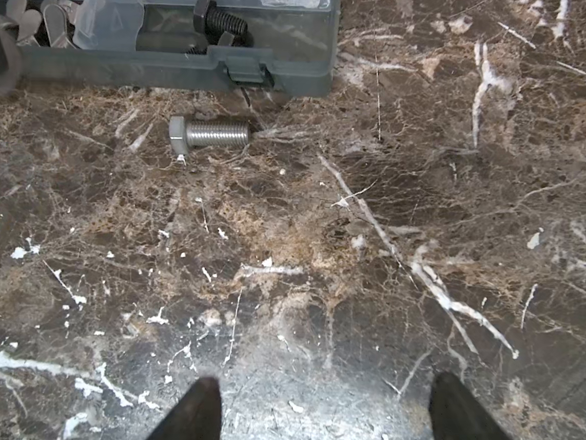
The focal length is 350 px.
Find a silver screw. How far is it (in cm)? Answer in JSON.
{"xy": [192, 133], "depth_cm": 22.8}
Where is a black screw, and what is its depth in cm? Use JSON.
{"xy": [216, 22], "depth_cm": 23.7}
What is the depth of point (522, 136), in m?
0.233
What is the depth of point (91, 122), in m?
0.254
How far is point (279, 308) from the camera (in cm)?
22.8
